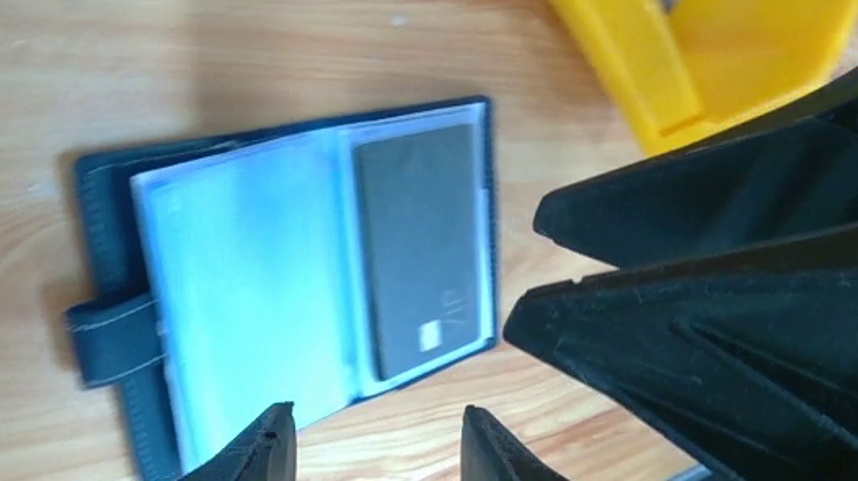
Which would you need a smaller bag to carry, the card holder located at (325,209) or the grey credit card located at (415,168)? the grey credit card
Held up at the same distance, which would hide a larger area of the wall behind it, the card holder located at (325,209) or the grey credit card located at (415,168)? the card holder
